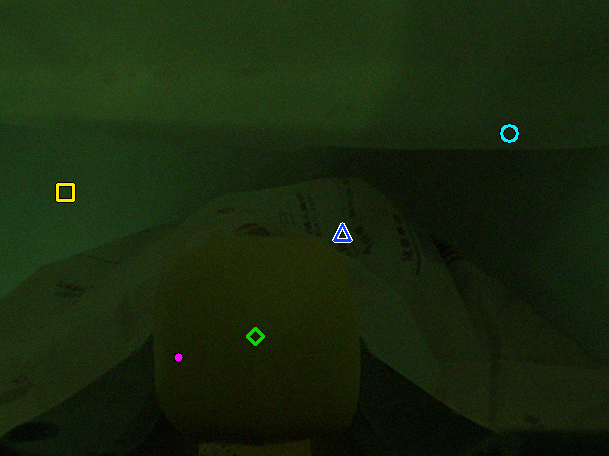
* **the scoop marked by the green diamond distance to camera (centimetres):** 7.6
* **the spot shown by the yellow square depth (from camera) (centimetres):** 44.3
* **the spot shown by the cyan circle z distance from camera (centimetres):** 18.4
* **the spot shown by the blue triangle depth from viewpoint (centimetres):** 21.3
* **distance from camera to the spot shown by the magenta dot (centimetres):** 8.1
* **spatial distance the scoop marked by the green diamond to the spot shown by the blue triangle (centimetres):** 13.9
